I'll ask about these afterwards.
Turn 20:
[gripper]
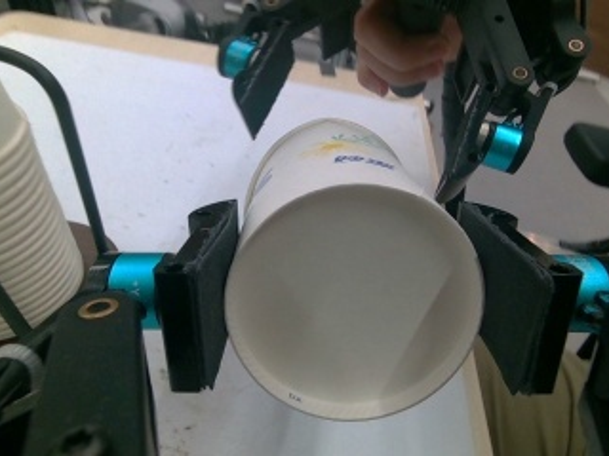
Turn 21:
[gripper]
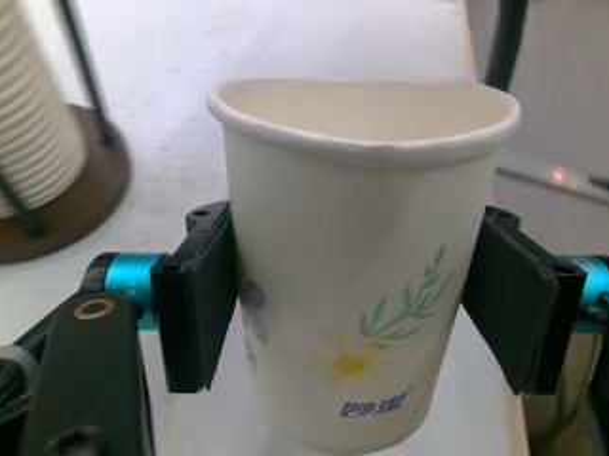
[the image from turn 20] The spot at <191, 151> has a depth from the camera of 0.366m.
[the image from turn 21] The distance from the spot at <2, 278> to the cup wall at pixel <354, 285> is 0.187m.
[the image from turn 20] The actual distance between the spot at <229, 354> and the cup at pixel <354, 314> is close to 0.162m.
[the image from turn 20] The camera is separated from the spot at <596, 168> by 0.343m.
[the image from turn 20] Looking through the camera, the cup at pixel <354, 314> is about 0.088m away.
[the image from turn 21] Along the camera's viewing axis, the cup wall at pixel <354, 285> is 0.074m out.
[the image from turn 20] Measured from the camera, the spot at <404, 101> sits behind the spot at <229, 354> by 0.268m.
